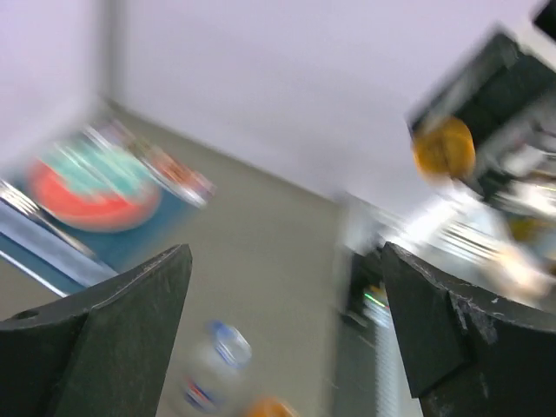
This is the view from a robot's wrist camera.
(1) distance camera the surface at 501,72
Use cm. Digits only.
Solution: 26.0
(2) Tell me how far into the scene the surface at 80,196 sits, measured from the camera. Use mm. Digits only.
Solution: 683
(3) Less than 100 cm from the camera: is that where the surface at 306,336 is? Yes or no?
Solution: yes
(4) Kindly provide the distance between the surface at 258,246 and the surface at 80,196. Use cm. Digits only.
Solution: 38.1
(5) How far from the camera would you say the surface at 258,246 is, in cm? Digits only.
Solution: 76.3
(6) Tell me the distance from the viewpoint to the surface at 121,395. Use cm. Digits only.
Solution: 8.8
